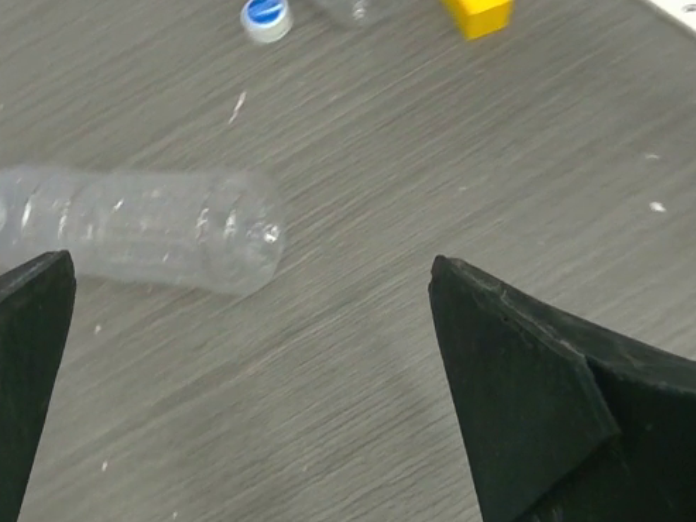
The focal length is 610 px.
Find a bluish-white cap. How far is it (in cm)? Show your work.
Pixel: (267, 10)
Edge pixels: (244, 29), (288, 7)
Span in the image = √((288 - 244)² + (29 - 7)²) = 49 px
Physical span ≈ 3.2 cm
Depth = focal length × physical span / span in the image = 610 × 3.2 / 49 = 39.8 cm
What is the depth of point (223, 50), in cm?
41.1
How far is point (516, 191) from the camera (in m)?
0.328
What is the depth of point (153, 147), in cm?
39.1
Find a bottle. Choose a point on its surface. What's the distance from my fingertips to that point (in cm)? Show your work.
Where the fingertips would meet: at (248, 271), depth ≈ 14.9 cm
Bottle: at (163, 229), depth ≈ 28.6 cm
Forward = object depth - fingertip depth = 28.6 - 14.9 = 13.7 cm
Right of the fingertips ≈ -4.3 cm
Down from the fingertips ≈ -0.3 cm
Total distance = √(forward² + right² + down²) = √(13.7² + (-4.3)² + (-0.3)²) = 14.4 cm
